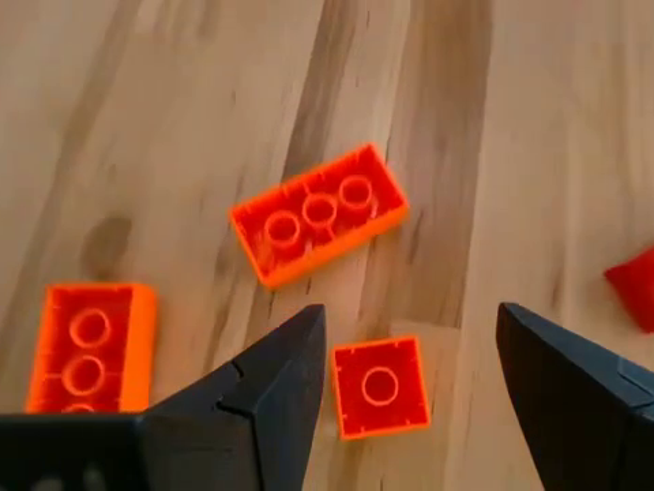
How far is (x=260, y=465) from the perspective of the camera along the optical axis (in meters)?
0.065

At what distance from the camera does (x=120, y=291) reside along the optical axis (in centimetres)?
16.8

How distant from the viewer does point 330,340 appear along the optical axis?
17.9 cm

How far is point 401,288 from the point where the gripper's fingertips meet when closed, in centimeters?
7.6

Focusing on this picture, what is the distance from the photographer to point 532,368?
0.082m

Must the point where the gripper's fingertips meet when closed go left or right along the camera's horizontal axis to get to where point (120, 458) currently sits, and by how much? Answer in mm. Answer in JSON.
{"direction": "left", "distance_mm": 40}

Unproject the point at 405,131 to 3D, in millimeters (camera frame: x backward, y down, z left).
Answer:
(-202, -53, -37)

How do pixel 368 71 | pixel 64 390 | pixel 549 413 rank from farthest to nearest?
pixel 368 71
pixel 64 390
pixel 549 413

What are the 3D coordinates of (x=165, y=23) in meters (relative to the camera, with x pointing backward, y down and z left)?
(-0.221, -0.107, 0.077)

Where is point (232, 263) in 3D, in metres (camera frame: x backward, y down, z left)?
(-0.188, 0.008, 0.039)

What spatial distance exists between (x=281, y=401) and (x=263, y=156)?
0.477 ft

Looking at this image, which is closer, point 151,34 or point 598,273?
point 598,273

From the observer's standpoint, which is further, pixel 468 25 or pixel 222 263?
pixel 468 25

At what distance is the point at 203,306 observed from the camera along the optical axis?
0.604 ft

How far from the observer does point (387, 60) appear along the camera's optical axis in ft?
0.697

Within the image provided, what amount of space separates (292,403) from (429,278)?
0.386ft

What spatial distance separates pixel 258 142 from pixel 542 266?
138 millimetres

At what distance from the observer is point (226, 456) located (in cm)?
5.4

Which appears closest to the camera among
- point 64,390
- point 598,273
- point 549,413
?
point 549,413

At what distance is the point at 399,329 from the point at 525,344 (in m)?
0.096

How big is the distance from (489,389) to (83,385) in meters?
0.150

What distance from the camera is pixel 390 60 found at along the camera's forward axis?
0.697 ft

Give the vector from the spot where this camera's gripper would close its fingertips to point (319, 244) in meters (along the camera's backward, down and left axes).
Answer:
(-0.068, -0.019, 0.025)

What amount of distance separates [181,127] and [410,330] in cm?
13.5

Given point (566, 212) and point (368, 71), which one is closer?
point (566, 212)

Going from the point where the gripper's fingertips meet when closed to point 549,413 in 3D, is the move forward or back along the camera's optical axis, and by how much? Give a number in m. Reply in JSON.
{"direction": "back", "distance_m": 0.031}

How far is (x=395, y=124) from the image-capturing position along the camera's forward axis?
0.666ft
